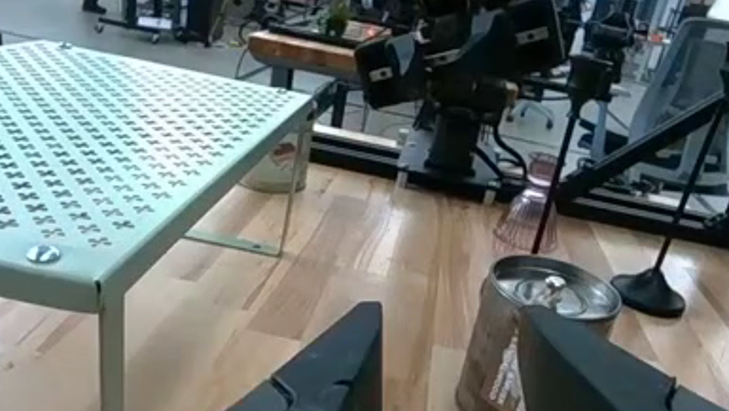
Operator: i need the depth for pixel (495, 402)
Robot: 13.5 in
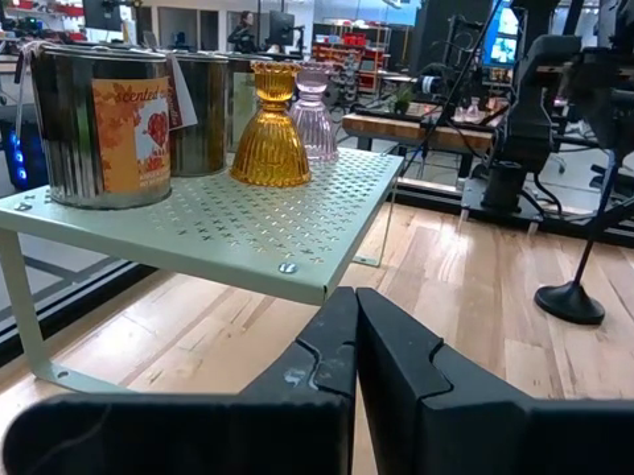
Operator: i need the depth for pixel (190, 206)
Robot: 10.9 in
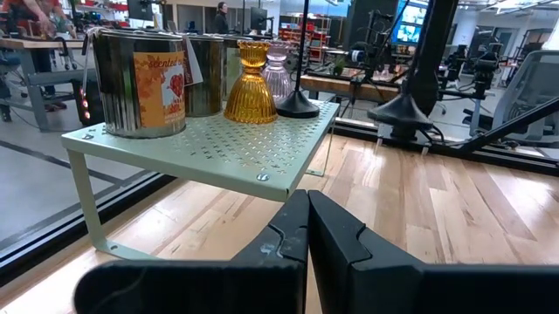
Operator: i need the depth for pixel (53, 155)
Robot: 82.8 in
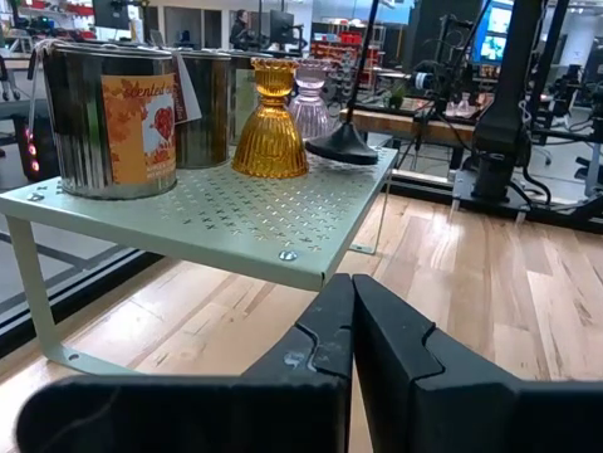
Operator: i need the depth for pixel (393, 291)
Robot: 17.3 in
